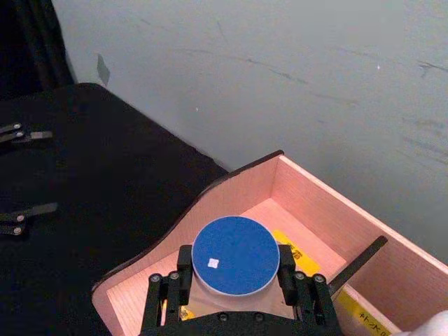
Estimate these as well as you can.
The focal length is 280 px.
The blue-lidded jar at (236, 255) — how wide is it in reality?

About 4.6 cm.

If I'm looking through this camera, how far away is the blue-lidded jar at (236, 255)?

Somewhere near 14.4 cm.

